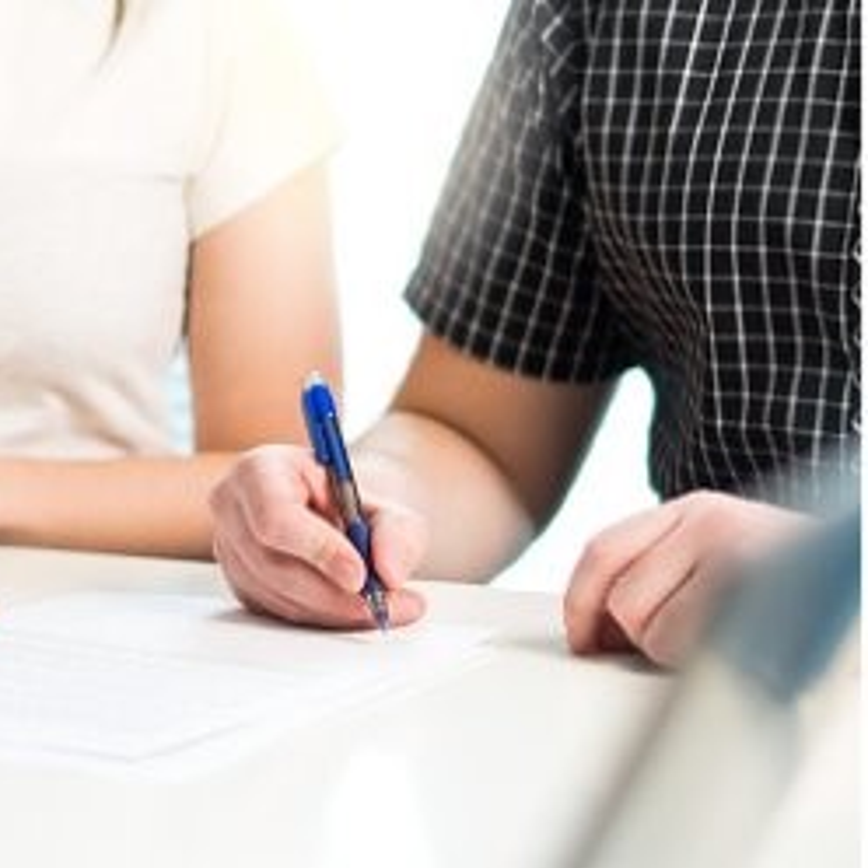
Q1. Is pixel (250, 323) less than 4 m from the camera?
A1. yes

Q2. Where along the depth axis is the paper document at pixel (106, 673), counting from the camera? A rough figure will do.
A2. 1.7 m

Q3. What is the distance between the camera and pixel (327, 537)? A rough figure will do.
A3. 1.8 m

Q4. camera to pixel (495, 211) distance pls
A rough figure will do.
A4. 2.3 m

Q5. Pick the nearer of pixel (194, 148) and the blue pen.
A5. the blue pen

